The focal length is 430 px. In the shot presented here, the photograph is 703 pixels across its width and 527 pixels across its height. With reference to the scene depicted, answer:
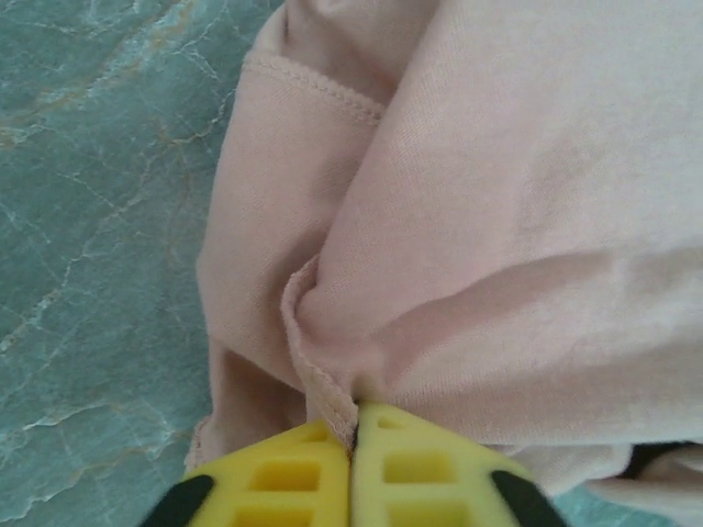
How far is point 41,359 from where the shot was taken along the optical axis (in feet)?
0.413

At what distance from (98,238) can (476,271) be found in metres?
0.108

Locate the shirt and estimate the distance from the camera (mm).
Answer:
[494,220], 92 mm

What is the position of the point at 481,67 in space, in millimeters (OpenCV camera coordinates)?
(26, -38, 83)

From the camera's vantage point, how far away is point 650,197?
9.9 centimetres

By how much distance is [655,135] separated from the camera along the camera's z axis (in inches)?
3.87

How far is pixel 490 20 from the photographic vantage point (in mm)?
82

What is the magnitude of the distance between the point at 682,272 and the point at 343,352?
0.082 m

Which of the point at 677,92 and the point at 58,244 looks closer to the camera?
the point at 677,92

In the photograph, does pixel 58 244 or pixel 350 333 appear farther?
pixel 58 244

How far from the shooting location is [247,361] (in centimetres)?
10.5

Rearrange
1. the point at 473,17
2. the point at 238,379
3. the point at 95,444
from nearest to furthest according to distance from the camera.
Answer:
the point at 473,17
the point at 238,379
the point at 95,444

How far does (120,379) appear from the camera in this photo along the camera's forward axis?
128mm

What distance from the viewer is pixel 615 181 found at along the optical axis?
0.318ft

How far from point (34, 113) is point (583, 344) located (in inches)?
6.27

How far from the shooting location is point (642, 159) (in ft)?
0.321

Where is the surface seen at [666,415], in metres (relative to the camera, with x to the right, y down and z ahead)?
(0.067, 0.032, 0.090)

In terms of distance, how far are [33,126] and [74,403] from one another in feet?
0.270
